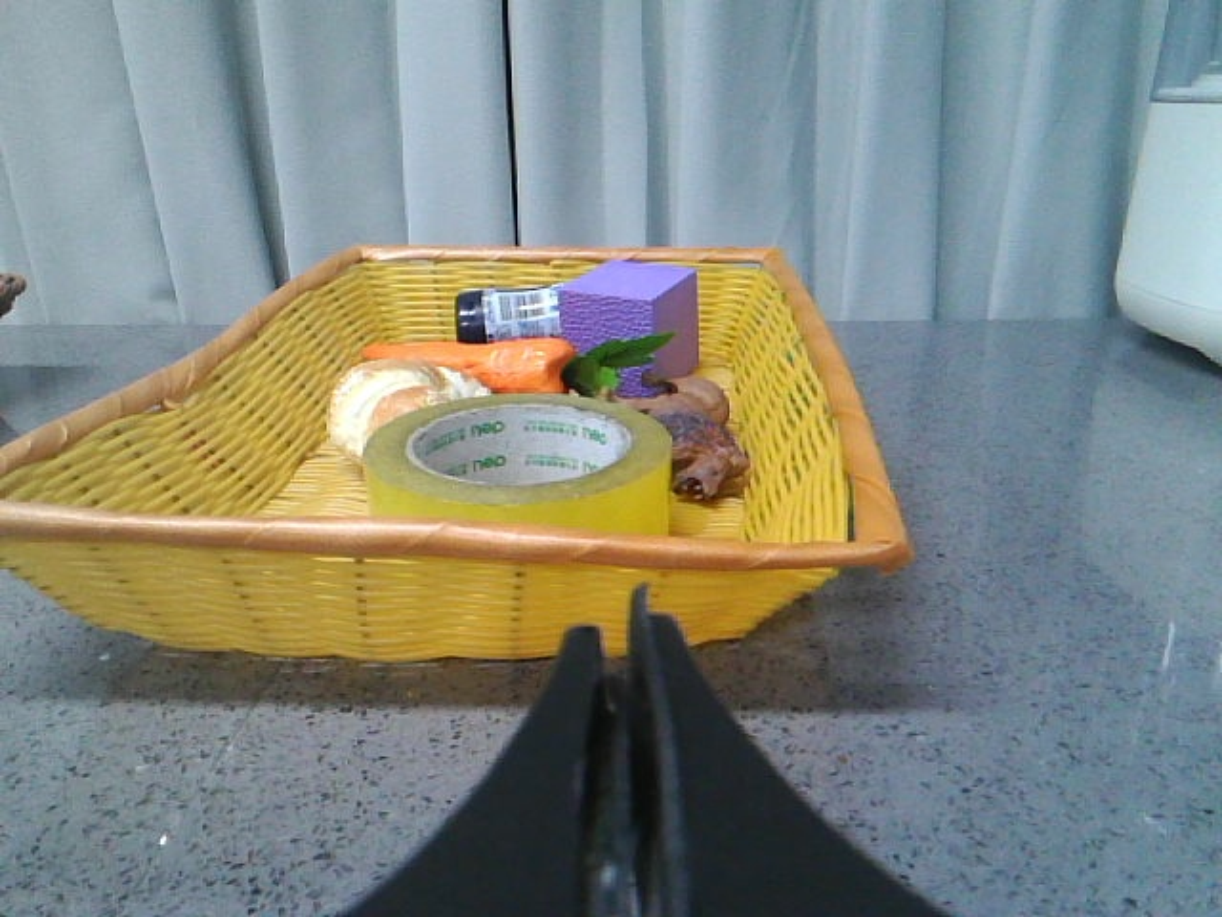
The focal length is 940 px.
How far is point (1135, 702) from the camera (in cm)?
28.4
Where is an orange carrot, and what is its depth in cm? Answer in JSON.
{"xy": [468, 356], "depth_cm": 51.5}
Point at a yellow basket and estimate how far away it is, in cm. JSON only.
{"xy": [461, 575], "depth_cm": 26.5}
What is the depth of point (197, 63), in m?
0.708
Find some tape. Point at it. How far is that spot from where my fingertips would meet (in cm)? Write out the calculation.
Where the fingertips would meet: pixel (628, 694), depth: about 11.7 cm
Tape: pixel (520, 465), depth: about 38.4 cm
Ahead = object depth - fingertip depth = 38.4 - 11.7 = 26.7 cm
Right of the fingertips: about -3.8 cm
Down from the fingertips: about -2.0 cm
Distance = sqrt(ahead^2 + right^2 + down^2) = sqrt(26.7^2 + (-3.8)^2 + (-2.0)^2) = 27.0 cm
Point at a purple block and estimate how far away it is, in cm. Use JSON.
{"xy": [629, 308], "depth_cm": 51.0}
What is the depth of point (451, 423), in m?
0.367
